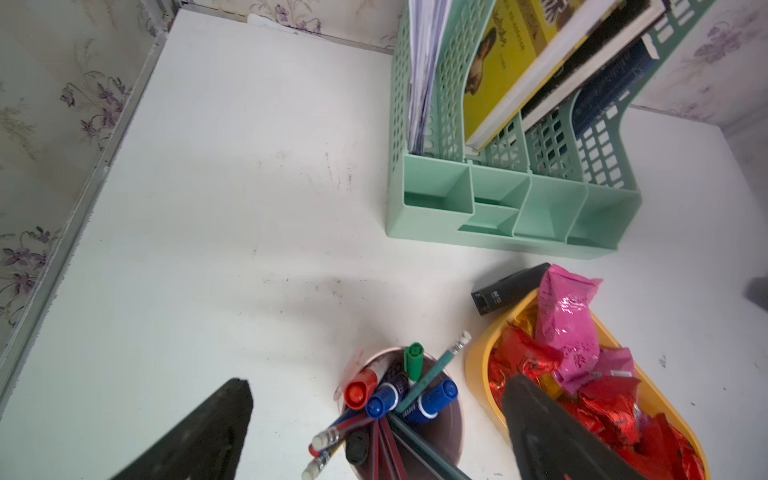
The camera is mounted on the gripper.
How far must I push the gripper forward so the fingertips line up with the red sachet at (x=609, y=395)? Approx. 0.096 meters.
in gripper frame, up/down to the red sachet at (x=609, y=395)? Down by 0.147 meters.
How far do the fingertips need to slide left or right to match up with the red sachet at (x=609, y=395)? Right by 0.212 meters.
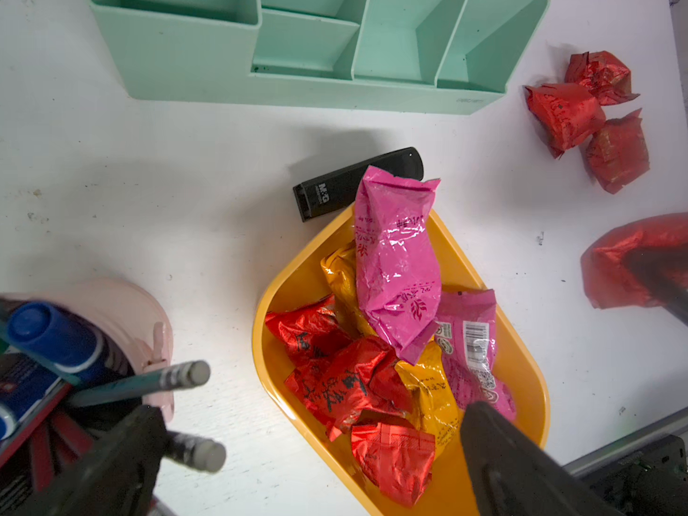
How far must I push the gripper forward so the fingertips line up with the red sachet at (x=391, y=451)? Approx. 0.065 meters.
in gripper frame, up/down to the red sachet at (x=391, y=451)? Down by 0.123 meters.
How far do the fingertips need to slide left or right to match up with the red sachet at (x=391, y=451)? Right by 0.050 meters.
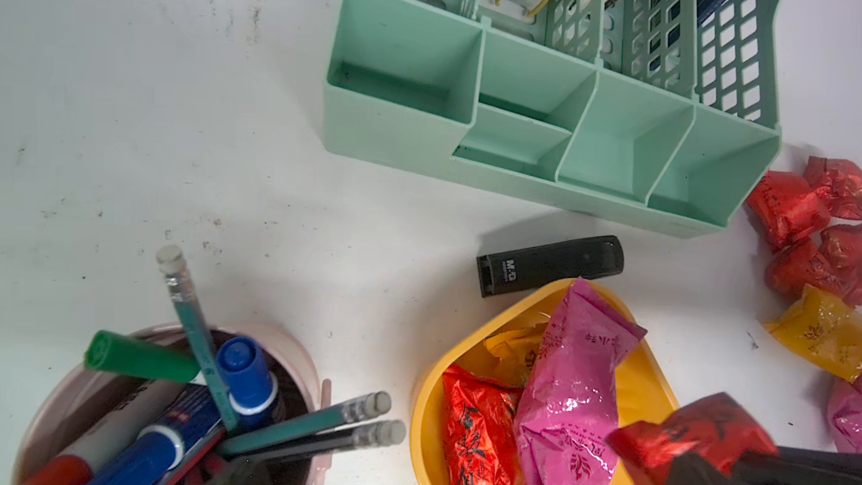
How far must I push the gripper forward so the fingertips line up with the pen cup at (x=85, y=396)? Approx. 0.057 meters.
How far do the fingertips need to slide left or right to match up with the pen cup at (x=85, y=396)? Left by 0.150 meters.
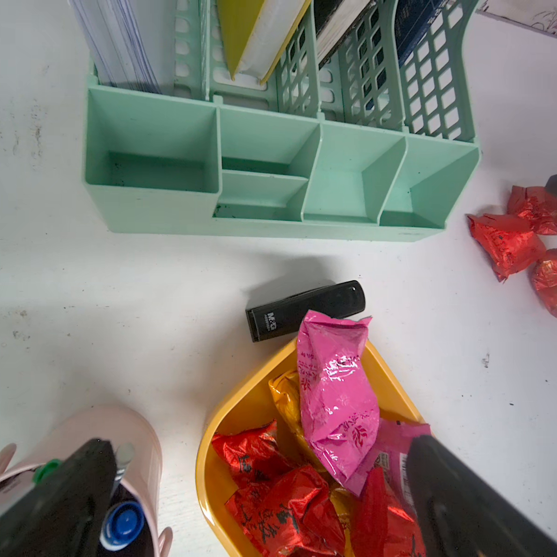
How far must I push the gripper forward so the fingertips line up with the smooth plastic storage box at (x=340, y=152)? Approx. 0.238 meters.
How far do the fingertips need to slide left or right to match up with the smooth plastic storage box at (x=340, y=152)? Right by 0.070 meters.
